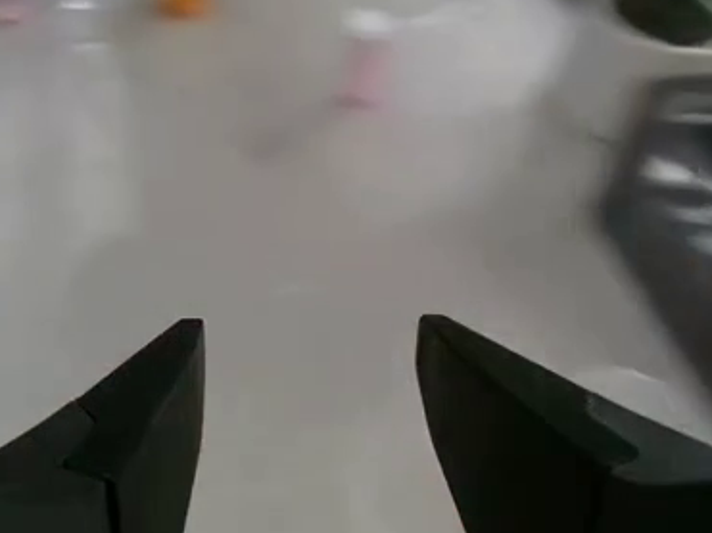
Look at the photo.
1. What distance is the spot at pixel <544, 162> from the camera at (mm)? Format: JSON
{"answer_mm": 427}
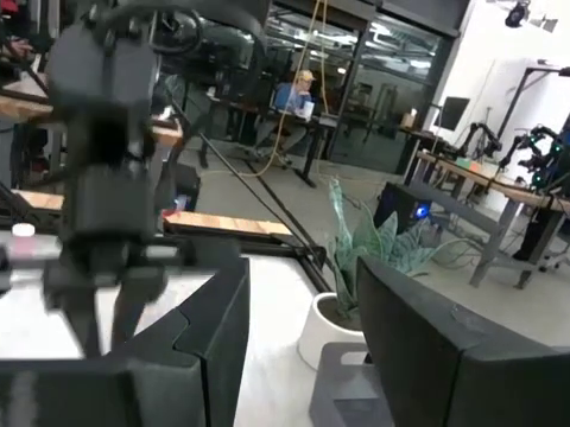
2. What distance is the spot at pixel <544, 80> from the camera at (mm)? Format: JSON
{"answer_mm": 4110}
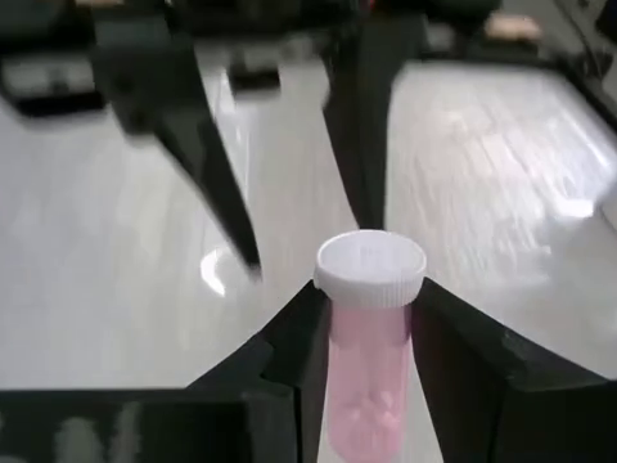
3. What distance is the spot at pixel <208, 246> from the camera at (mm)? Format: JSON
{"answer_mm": 303}
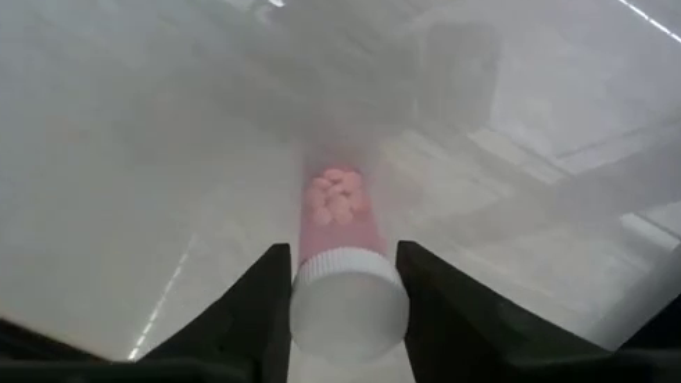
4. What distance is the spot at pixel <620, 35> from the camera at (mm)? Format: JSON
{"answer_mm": 137}
